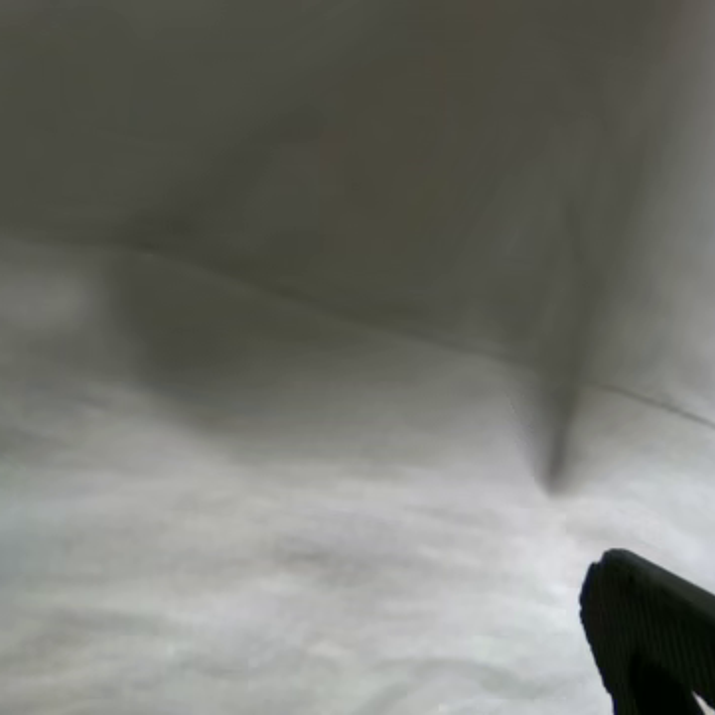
Before grasping the white fabric @ (157, 257), what lateral and vertical alignment move is needed, in mm? Answer in a sentence.
Answer: To aim the arm at the white fabric @ (157, 257), jog it 15 mm to the left and 47 mm up.
Forward distance along the gripper's axis, fingertips to the white fabric @ (157, 257), in mm? Answer in a sentence.
Answer: In the gripper's forward direction, the gap from the tips to the white fabric @ (157, 257) measures 10 mm.
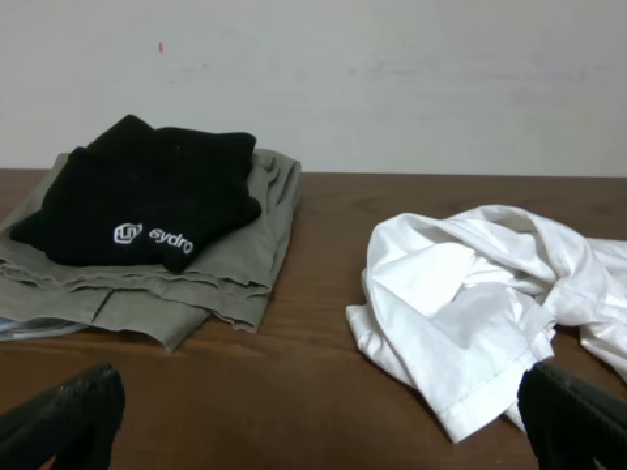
Forward distance along the gripper's axis, fingertips to the white fabric @ (487, 274), in mm? Answer in a sentence.
Answer: In the gripper's forward direction, the gap from the tips to the white fabric @ (487, 274) measures 233 mm.
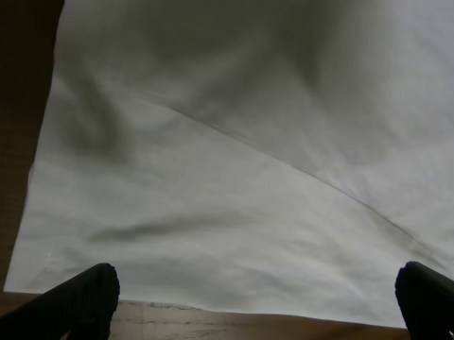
Forward distance along the gripper's axis, fingertips to the white fabric @ (297, 143), in mm? Answer in a sentence.
Answer: In the gripper's forward direction, the gap from the tips to the white fabric @ (297, 143) measures 77 mm.
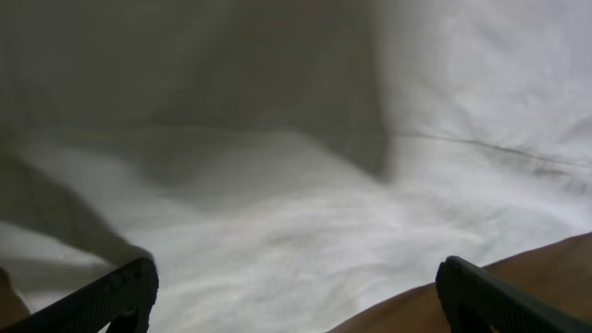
Forward distance along the gripper's axis, fingertips to the white fabric @ (213, 114), in mm? Answer in a sentence.
Answer: In the gripper's forward direction, the gap from the tips to the white fabric @ (213, 114) measures 15 mm.
